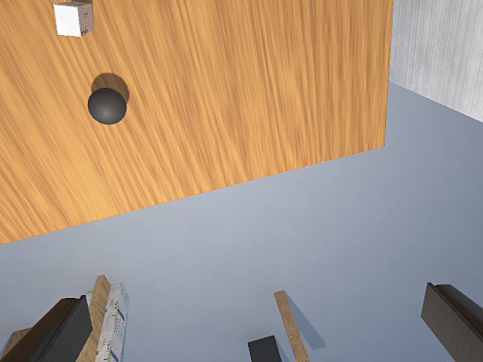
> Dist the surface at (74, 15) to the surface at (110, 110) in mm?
93 mm
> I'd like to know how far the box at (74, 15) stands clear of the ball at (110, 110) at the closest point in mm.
55 mm
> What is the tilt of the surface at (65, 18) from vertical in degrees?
90 degrees
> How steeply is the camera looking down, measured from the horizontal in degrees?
57 degrees
